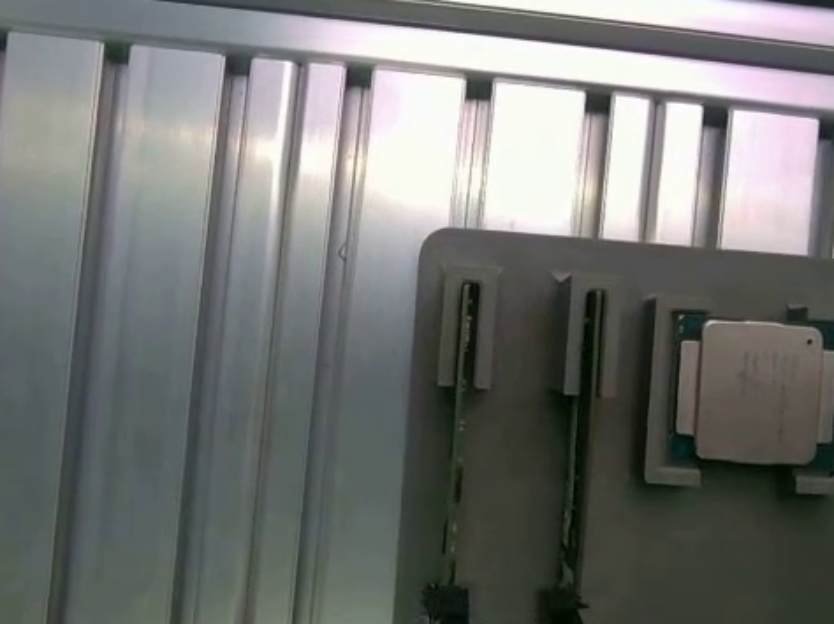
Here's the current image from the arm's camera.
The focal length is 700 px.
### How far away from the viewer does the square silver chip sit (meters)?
About 0.209 meters.

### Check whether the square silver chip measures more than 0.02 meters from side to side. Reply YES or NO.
YES

